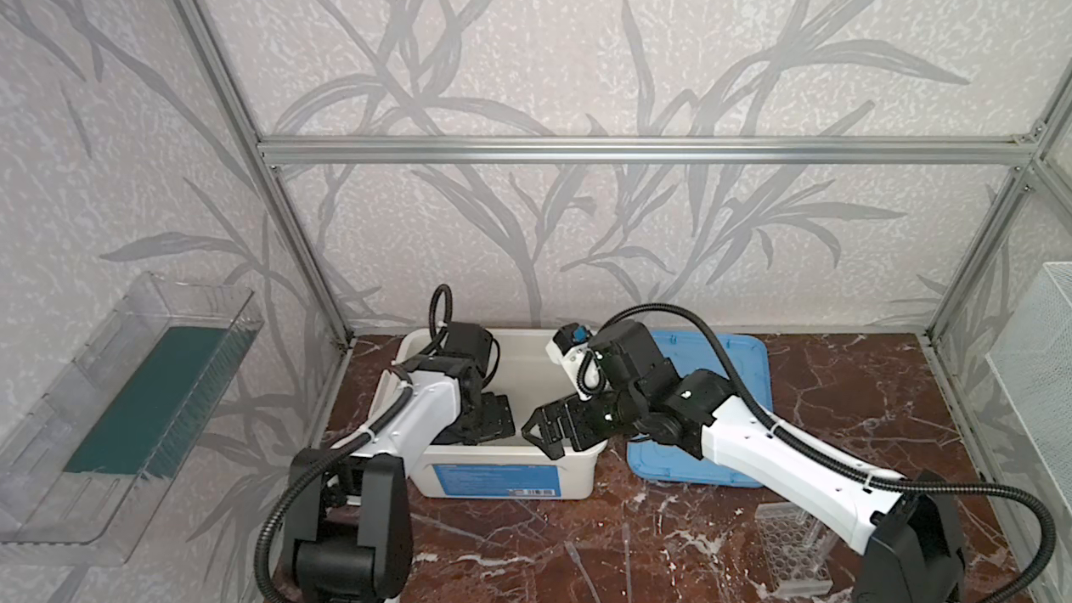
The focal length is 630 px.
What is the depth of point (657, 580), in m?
0.918
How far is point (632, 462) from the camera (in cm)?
103.3
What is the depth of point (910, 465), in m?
1.048
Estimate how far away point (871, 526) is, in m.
0.504
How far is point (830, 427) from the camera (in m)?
1.101
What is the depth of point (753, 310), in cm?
125.7
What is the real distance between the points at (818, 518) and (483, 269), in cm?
82.0
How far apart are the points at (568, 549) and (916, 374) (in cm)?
73.6
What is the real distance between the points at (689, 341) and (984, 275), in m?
0.545
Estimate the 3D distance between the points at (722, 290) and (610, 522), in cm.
51.6
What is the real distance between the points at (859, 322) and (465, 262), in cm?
79.3
